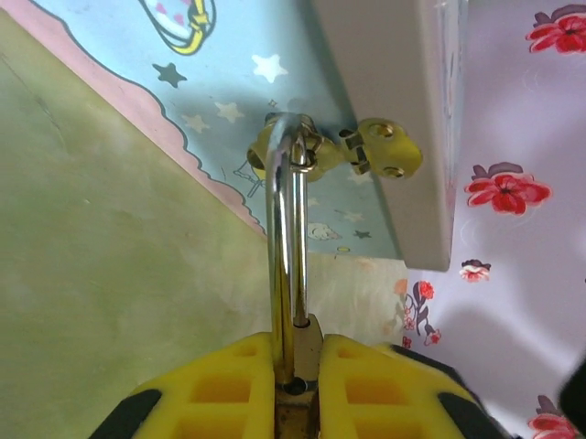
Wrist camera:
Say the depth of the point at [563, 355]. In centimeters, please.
Approximately 51.3 cm

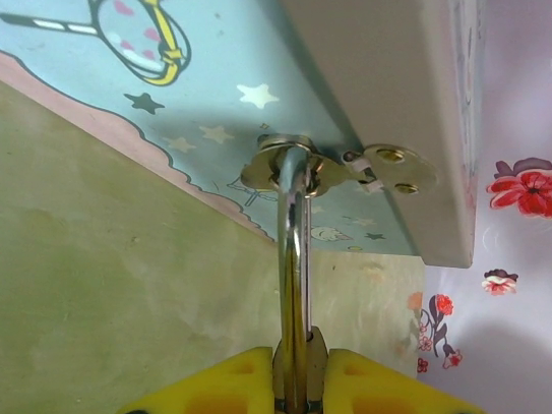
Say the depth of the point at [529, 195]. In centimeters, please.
Approximately 54.8 cm

